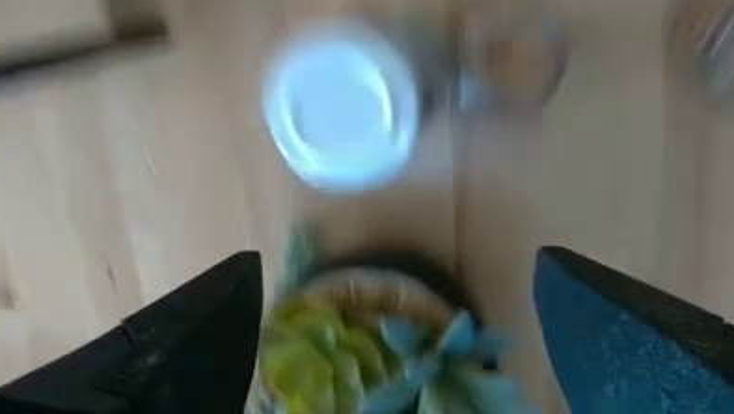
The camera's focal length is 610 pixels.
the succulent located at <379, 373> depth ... 226 mm
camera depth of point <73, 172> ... 317 mm
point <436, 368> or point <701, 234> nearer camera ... point <436, 368>
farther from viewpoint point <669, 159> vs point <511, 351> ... point <511, 351>
